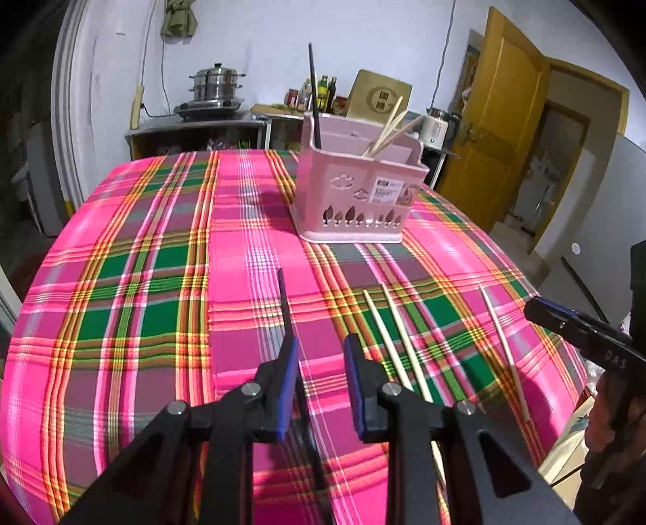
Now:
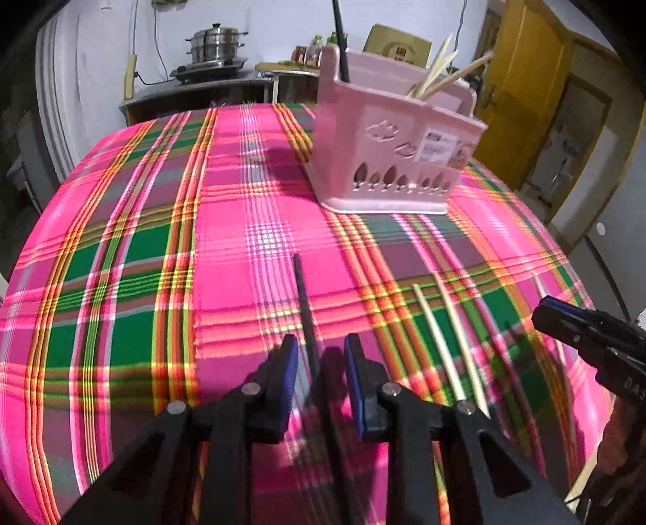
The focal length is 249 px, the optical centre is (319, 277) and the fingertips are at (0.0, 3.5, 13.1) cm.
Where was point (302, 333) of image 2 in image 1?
[282, 318]
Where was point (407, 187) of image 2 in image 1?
[365, 222]
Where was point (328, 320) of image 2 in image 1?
[300, 311]
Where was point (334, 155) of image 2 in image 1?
[309, 200]
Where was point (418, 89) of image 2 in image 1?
[373, 146]
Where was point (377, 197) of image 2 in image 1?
[342, 230]
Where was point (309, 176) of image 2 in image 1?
[292, 215]
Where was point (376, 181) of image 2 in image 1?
[340, 219]
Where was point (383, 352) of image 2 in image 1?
[338, 334]
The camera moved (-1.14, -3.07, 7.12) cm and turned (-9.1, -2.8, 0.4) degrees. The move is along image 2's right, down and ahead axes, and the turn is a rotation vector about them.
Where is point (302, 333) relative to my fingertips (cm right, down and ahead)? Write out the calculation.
Match in image 1: (282, 318)
Lens distortion: small
Without the rotation = (282, 318) rotated by (9.1, 2.8, -0.4) degrees = (295, 278)
Parallax in y = 278 - 333 = -55 px
Pixels from centre = 278 - 277 = 1 px
Depth = (focal length · move down - pixels from centre · move ahead) / parallax = (249 · (-3.07) - 1 · 7.12) / (-55) = (-764.43 - 7.12) / (-55) = -771.55 / (-55) = 14.0 cm
Right of the camera = (x - centre x) · depth / focal length = (302 - 319) · 14.0 / 249 = -1.0 cm
Down from the camera = (y - centre y) · depth / focal length = (333 - 277) · 14.0 / 249 = 3.1 cm
Offset = (right, down, depth) - fingertips = (-1.0, 3.1, 14.0) - (0.0, 3.5, 13.1) = (-1.0, -0.4, 0.9) cm
Between the fingers? maybe
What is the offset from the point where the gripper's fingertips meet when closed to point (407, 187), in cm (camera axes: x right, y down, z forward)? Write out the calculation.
Match in image 1: (365, 222)
Lens distortion: too large to triangulate
Estimated depth ≈ 20.7 cm
Right of the camera ≈ 8.1 cm
Down from the camera ≈ -8.3 cm
Offset = (right, down, depth) - fingertips = (8.1, -8.3, 20.7) - (0.0, 3.5, 13.1) = (8.1, -11.8, 7.6) cm
Between the fingers? no
